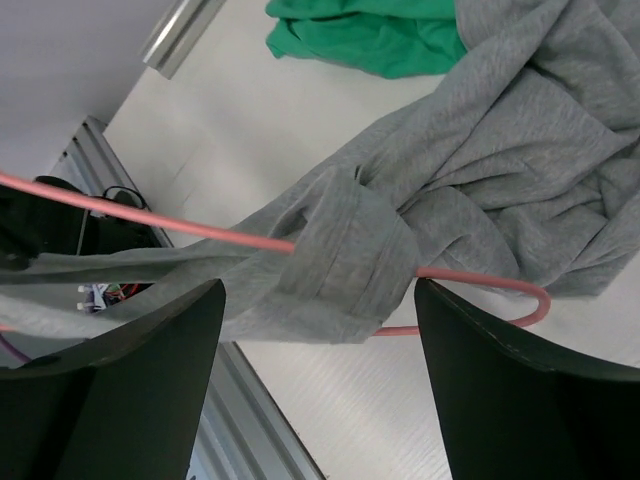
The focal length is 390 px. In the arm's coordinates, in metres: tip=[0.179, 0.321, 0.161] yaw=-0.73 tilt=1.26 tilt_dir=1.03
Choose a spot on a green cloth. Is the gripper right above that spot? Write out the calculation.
Green cloth: pixel (392, 39)
Spot straight below the gripper: (324, 293)
Offset right in the image ≈ -0.002 m
Offset up in the image ≈ 0.240 m
Image right, in the arm's axes = (cos(yaw), sin(yaw)) = (cos(-0.73), sin(-0.73)) = (0.745, -0.667)
Image up, in the arm's axes = (-sin(yaw), cos(yaw)) = (0.667, 0.745)
Move = offset right · image right + offset up · image up = -0.002 · (0.745, -0.667) + 0.240 · (0.667, 0.745) = (0.159, 0.180) m
Target = tip + move = (0.179, 0.321) + (0.159, 0.180) = (0.338, 0.501) m
Length of the move = √(0.159² + 0.180²) = 0.240 m
Lined up (within 0.02 m)? 0.240 ≥ 0.02, so no
